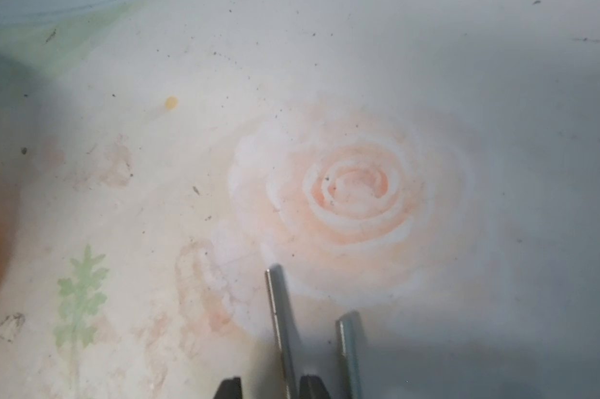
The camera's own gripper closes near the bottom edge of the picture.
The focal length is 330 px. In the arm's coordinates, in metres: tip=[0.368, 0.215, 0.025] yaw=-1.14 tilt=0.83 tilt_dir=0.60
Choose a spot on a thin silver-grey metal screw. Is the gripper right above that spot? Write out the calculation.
Thin silver-grey metal screw: pixel (355, 392)
Spot straight below the gripper: (269, 383)
Gap right in the picture ≈ 0.028 m
Gap up in the picture ≈ -0.001 m
Picture right, in the arm's axes = (cos(yaw), sin(yaw)) = (cos(-1.14), sin(-1.14)) = (0.418, -0.909)
Picture up, in the arm's axes = (-sin(yaw), cos(yaw)) = (0.909, 0.418)
Move = gap right · picture right + gap up · picture up = 0.028 · (0.418, -0.909) + (-0.001) · (0.909, 0.418) = (0.011, -0.026) m
New position = tip + move = (0.368, 0.215) + (0.011, -0.026) = (0.379, 0.189) m
Length of the move = √(0.011² + (-0.026)²) = 0.028 m
Lined up (within 0.02 m)? 0.028 ≥ 0.02, so no
